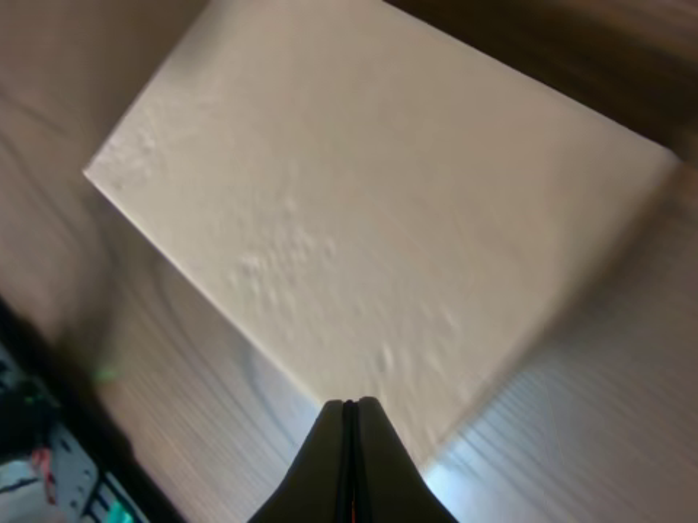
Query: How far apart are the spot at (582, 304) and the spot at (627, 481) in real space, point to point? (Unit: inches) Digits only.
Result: 3.6
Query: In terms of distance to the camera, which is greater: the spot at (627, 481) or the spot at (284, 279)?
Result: spot at (627, 481)
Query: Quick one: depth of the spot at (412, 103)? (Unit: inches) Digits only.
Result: 6.9
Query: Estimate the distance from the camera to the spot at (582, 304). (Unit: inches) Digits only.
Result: 9.6
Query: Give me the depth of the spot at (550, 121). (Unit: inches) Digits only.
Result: 6.1
